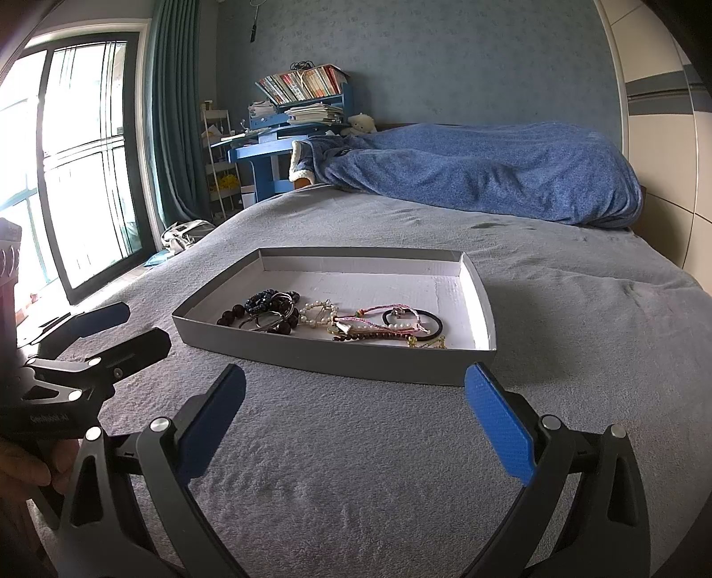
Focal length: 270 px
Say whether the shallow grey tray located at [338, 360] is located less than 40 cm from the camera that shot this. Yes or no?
Yes.
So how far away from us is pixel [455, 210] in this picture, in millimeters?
799
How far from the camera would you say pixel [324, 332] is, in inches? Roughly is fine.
10
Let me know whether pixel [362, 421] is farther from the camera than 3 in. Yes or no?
Yes.
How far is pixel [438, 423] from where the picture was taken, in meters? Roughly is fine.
0.16
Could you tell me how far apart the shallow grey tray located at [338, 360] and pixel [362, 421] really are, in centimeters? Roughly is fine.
5
